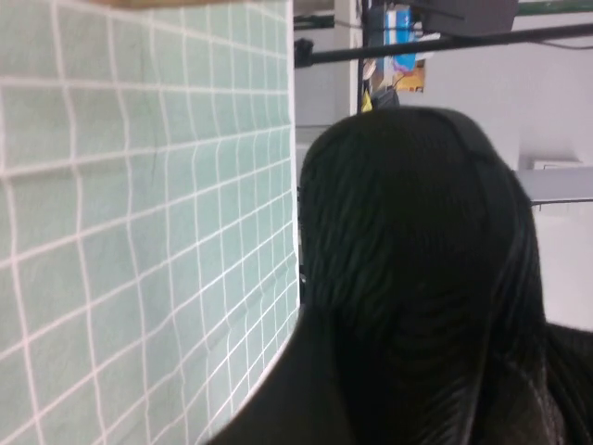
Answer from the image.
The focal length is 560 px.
> For this image, determine the depth of the spot at (219, 14).
Depth: 43.8 centimeters.
> what is distance of the spot at (253, 199) to the camera
Looks like 53.0 centimeters.
> How much distance separates the camera from the spot at (330, 167)?
Looks like 11.8 centimeters.
> Work out how far the spot at (321, 322) is from the camera's viewpoint.
Estimated at 10.1 centimeters.
> Depth-wise, which is further back, the spot at (170, 244) or the spot at (21, 303)?
The spot at (170, 244), I'd say.
> Depth to the spot at (334, 160), please.
Around 11.7 centimeters.
